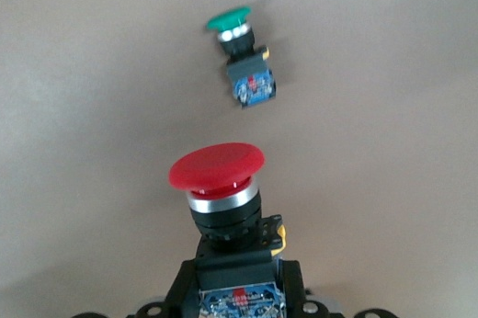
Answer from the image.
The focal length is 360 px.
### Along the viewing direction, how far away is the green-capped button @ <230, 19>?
28 cm, roughly.

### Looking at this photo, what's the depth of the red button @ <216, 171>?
Estimated at 14 cm.

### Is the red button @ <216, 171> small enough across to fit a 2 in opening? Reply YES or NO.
YES

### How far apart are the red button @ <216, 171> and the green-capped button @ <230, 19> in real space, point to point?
About 18 cm.

